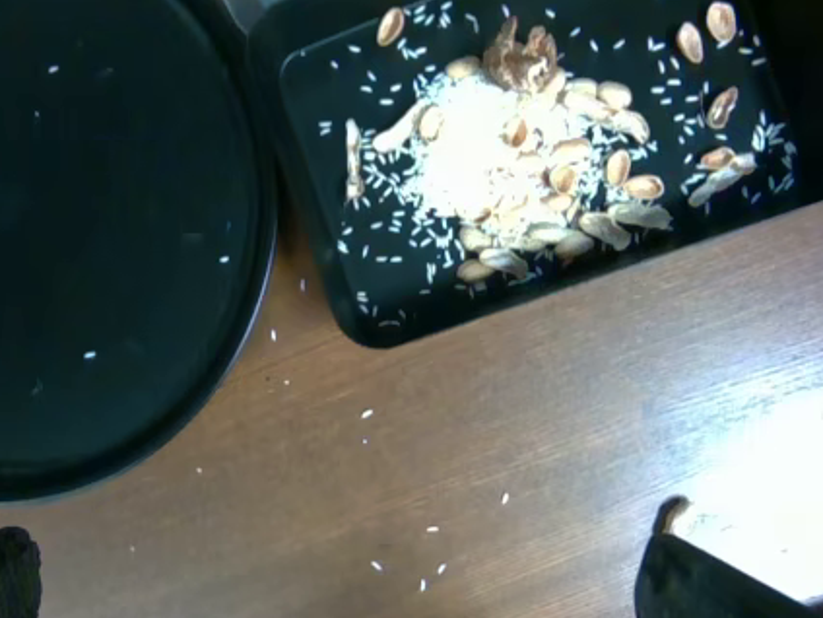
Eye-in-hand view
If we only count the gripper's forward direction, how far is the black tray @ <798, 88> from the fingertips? Approx. 0.273 m
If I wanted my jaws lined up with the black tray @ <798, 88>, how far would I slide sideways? 0.236 m right
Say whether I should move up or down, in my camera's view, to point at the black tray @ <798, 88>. Up
